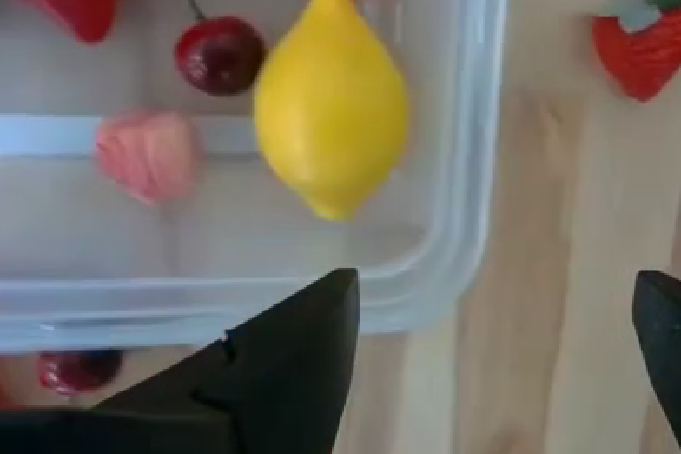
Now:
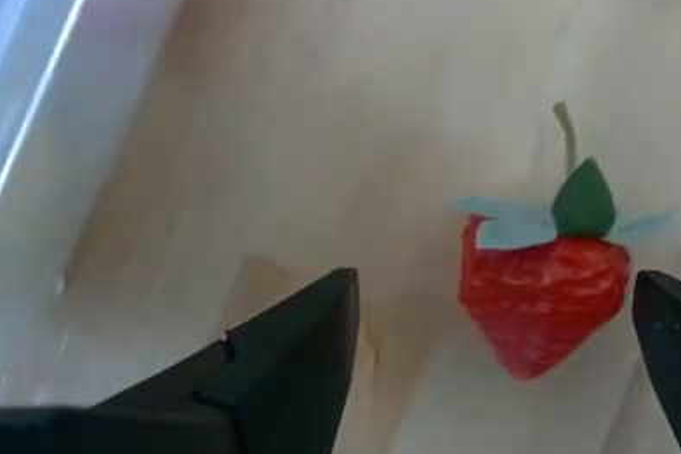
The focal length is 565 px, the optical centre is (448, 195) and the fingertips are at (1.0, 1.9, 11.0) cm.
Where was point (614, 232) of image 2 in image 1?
out of view
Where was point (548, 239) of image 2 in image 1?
[656, 18]
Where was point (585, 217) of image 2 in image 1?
out of view
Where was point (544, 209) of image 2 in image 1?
[642, 4]
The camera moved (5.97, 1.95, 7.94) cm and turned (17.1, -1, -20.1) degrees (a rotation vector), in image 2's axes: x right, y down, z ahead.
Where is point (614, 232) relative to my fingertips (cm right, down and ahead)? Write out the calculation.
In image 1: out of view, so can't triangulate
Estimated depth: about 13.1 cm
Right of the camera = (x - centre x) * depth / focal length = (614 - 448) * 13.1 / 565 = 3.8 cm
Down from the camera = (y - centre y) * depth / focal length = (232 - 195) * 13.1 / 565 = 0.9 cm
Offset = (right, down, depth) - fingertips = (3.8, 0.9, 13.1) - (1.0, 1.9, 11.0) = (2.8, -1.0, 2.1) cm
Between the fingers? no
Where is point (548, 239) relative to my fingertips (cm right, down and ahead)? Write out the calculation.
In image 1: (656, 18)
Lens distortion: small
Without the rotation = (656, 18) rotated by (-17.1, 1, 20.1) degrees = (680, 269)
Disparity in x = 680 - 548 = 132 px
Pixels from centre = 680 - 448 = 232 px
Depth = (focal length * move right - pixels from centre * move ahead) / disparity = (565 * 5.97 - 232 * 7.94) / 132 = (3373.05 - 1842.08) / 132 = 1530.97 / 132 = 11.6 cm
Right of the camera = (x - centre x) * depth / focal length = (548 - 448) * 11.6 / 565 = 2.1 cm
Down from the camera = (y - centre y) * depth / focal length = (239 - 195) * 11.6 / 565 = 0.9 cm
Offset = (right, down, depth) - fingertips = (2.1, 0.9, 11.6) - (1.0, 1.9, 11.0) = (1.1, -1.0, 0.6) cm
Between the fingers? maybe
